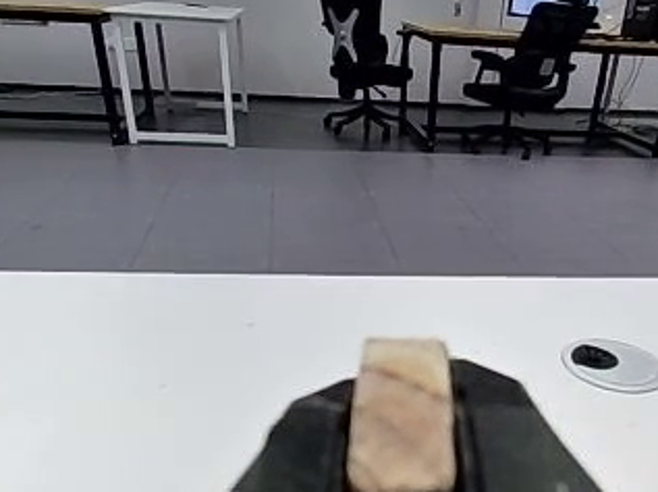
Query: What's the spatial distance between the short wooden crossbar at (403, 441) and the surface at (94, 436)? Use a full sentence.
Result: The distance from the short wooden crossbar at (403, 441) to the surface at (94, 436) is 8.7 in.
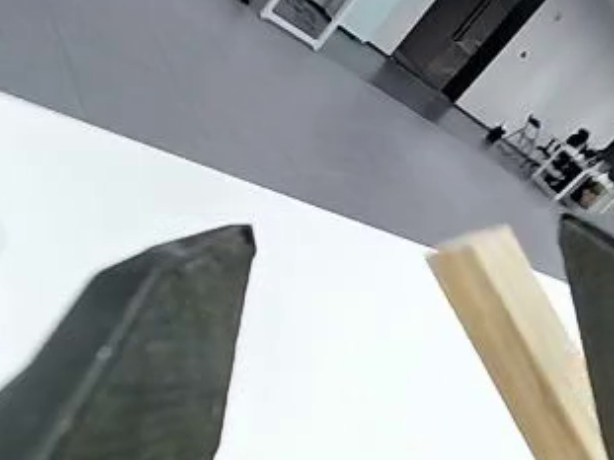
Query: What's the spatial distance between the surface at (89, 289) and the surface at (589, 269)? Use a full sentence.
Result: The distance from the surface at (89, 289) to the surface at (589, 269) is 2.6 in.
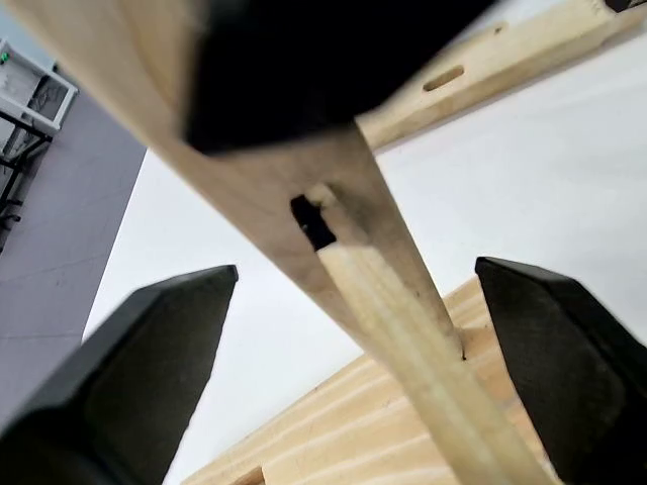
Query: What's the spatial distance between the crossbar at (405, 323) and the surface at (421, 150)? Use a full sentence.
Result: The distance from the crossbar at (405, 323) to the surface at (421, 150) is 8.6 in.
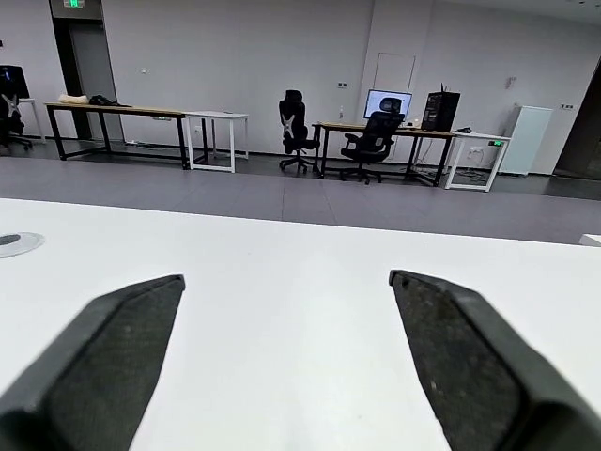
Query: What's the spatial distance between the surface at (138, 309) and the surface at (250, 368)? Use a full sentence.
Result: The distance from the surface at (138, 309) to the surface at (250, 368) is 4.4 in.
